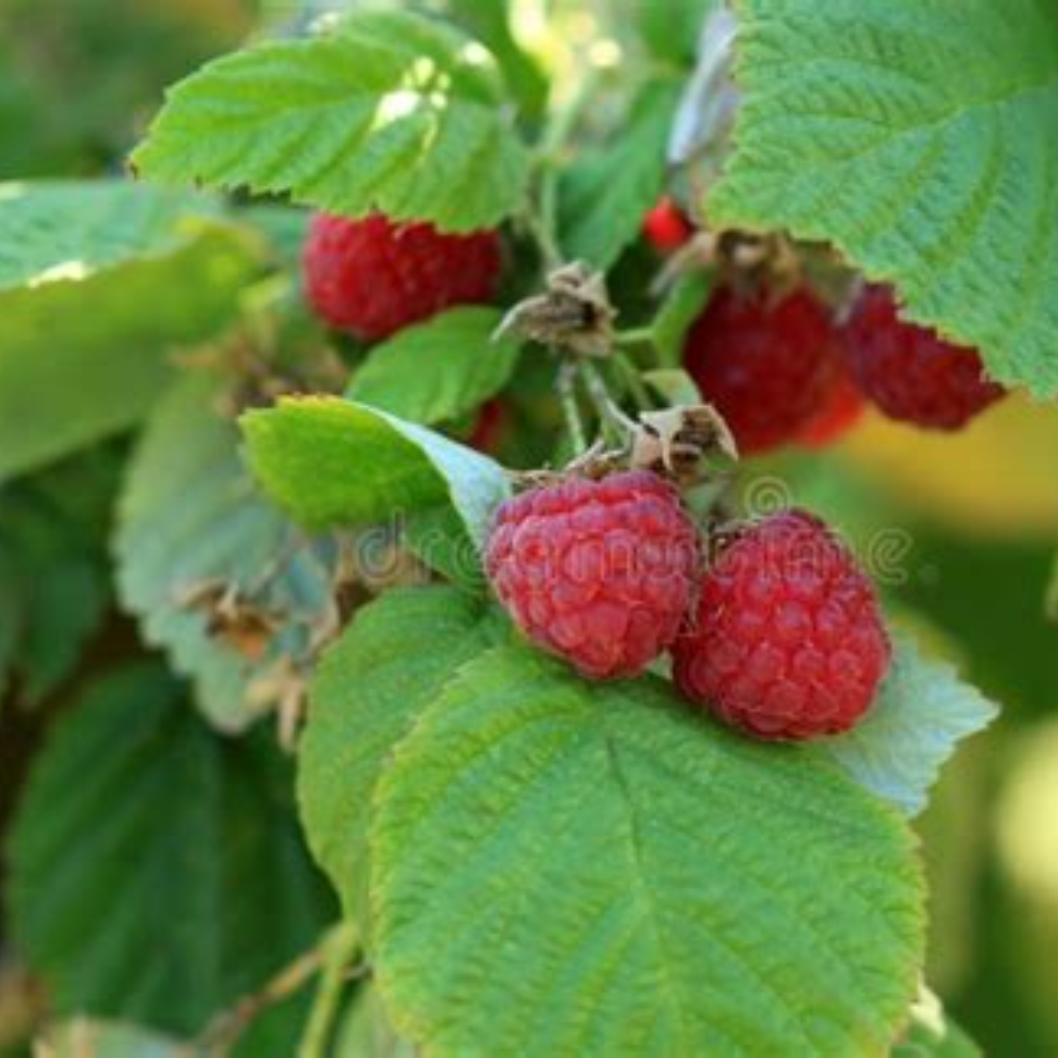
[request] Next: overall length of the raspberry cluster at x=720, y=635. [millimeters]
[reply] 38 mm
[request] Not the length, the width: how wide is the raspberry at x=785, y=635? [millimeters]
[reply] 21 mm
